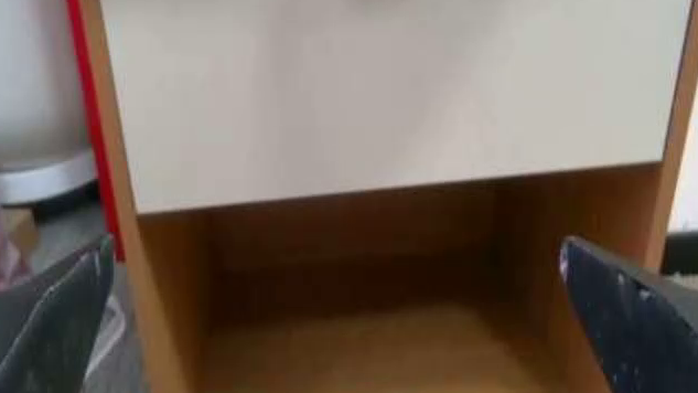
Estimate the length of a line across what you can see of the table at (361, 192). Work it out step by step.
Physical span ≈ 38.3 cm
Edges: (118, 210), (679, 170)
Apparent span = √((679 − 118)² + (210 − 170)²) = 562 px
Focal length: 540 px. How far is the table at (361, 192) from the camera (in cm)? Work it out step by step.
Depth = focal length × physical span ÷ apparent span = 540 × 38.3 ÷ 562 = 36.8 cm
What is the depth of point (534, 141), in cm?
35.4
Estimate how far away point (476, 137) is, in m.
0.353
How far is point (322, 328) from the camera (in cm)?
63.4
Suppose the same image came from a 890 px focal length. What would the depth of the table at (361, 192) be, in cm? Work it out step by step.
Depth = focal length × physical span ÷ apparent span = 890 × 38.3 ÷ 562 = 60.7 cm
